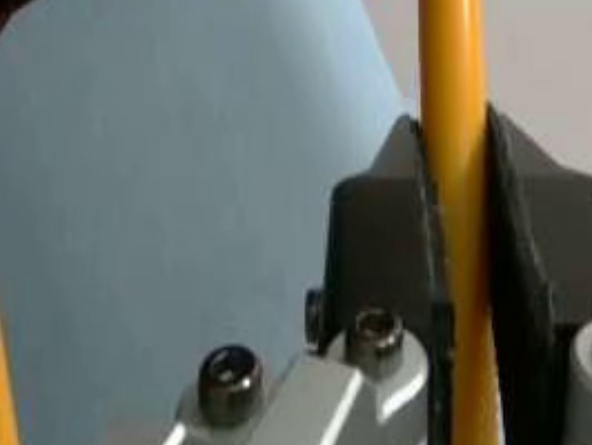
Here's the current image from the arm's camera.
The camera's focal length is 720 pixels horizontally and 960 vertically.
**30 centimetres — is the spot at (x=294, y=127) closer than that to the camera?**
no

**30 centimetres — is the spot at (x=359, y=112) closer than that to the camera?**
no

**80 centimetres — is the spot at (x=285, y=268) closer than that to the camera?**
yes

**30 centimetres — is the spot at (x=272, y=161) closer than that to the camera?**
no

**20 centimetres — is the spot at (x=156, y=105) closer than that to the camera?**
no

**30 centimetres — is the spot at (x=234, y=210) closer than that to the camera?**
no

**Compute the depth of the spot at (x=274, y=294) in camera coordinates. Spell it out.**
forty-eight centimetres

